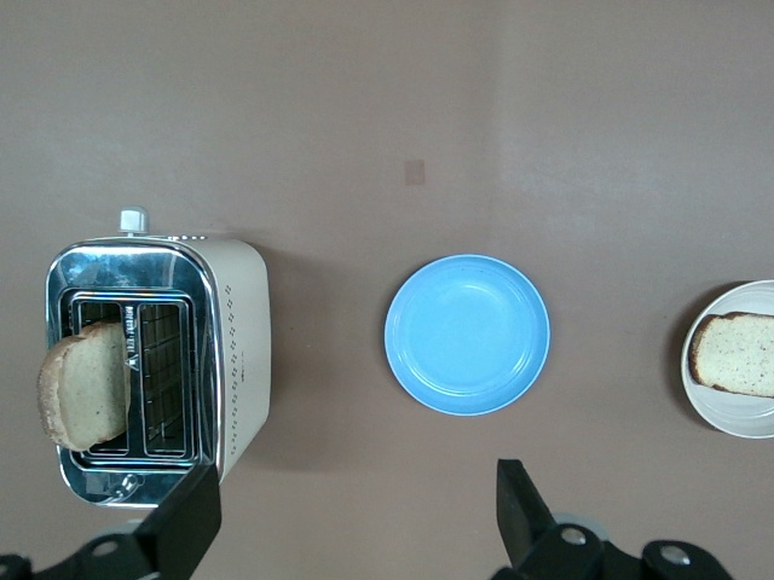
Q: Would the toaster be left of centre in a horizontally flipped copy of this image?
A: No
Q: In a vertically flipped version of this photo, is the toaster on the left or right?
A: Left
